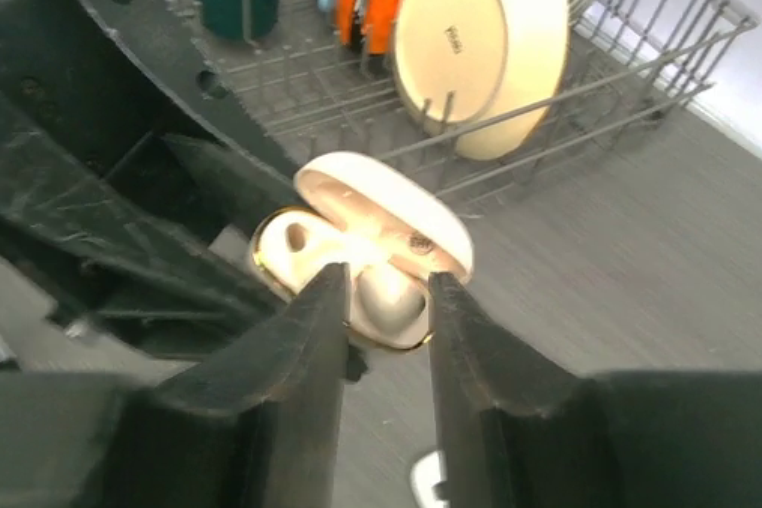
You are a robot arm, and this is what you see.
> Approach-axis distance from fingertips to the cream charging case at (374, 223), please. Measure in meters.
approx. 0.017m
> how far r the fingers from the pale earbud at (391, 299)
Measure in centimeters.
approx. 0.5cm
